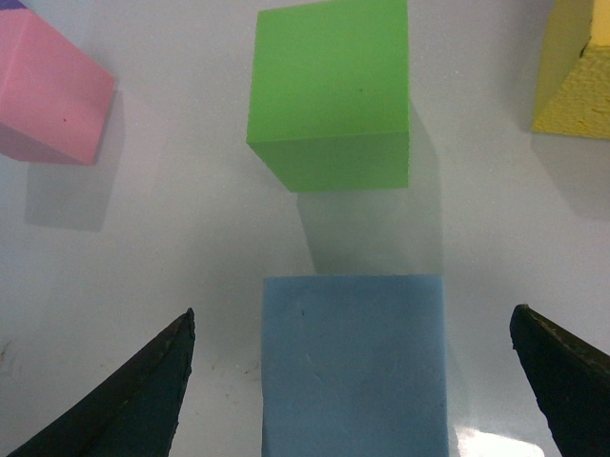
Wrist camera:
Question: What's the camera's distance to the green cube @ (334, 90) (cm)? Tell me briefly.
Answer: The camera is 14.3 cm from the green cube @ (334, 90).

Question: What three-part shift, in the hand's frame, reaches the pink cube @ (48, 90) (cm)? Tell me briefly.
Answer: Approximately 14.9 cm left, 3.4 cm up and 14.0 cm forward.

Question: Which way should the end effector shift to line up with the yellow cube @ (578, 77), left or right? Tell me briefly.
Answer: Easy: right.

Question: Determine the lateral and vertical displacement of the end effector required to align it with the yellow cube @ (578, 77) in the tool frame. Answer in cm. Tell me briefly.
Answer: Shift 9.3 cm right and 5.0 cm up.

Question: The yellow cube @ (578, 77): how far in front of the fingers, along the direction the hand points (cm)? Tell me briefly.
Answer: About 7.5 cm along the axis.

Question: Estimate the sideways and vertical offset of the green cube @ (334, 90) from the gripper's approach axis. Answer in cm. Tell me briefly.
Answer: Move 0.2 cm right and 4.5 cm up.

